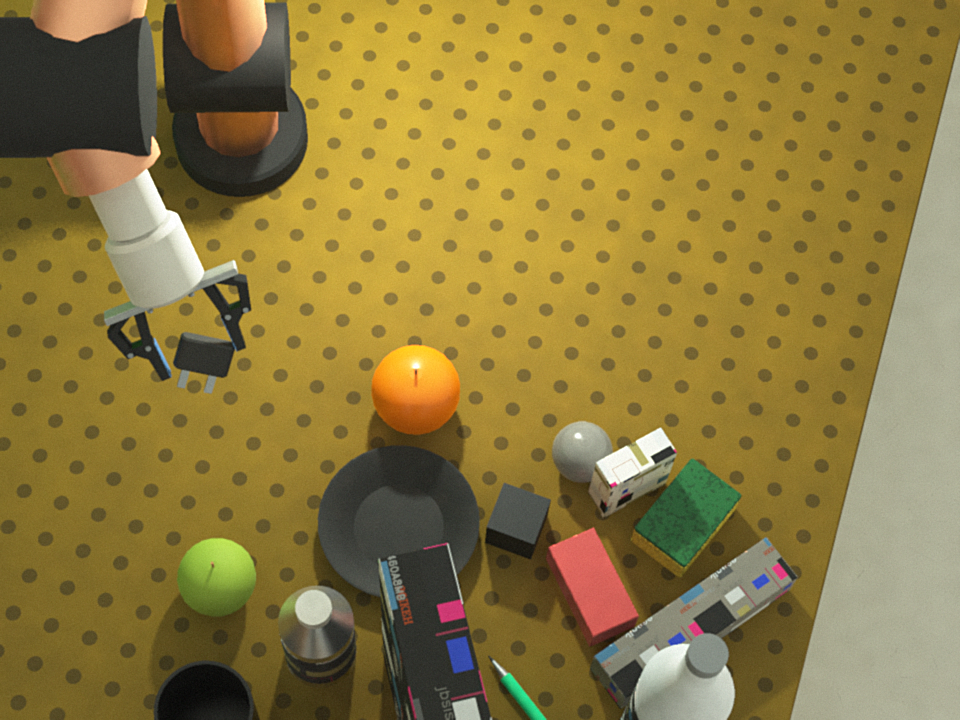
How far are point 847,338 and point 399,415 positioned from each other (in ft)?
1.488

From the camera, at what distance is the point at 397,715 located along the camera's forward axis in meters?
1.624

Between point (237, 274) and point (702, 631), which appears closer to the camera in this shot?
point (237, 274)

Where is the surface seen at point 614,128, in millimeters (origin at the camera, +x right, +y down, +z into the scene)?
(138, -238, 1894)

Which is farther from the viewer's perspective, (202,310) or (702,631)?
(202,310)

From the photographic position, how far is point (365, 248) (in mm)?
1828

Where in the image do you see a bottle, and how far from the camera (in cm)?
[318, 636], 154.3 cm

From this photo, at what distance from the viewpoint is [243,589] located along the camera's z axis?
64.25 inches

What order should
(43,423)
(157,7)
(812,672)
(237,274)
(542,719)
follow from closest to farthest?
(237,274) → (542,719) → (43,423) → (157,7) → (812,672)

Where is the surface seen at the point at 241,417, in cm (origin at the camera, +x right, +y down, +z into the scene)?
(-22.6, 5.5, 175.0)

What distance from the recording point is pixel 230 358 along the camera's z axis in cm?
146.7

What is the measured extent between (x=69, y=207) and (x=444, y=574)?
2.181ft

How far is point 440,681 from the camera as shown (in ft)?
4.452

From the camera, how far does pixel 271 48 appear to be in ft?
5.530

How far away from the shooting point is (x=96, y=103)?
51.33 inches

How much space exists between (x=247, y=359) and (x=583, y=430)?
33.5cm

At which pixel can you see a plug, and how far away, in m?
[203,358], 1.462 m

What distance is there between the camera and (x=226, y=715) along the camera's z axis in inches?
64.19

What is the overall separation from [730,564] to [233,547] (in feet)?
1.464
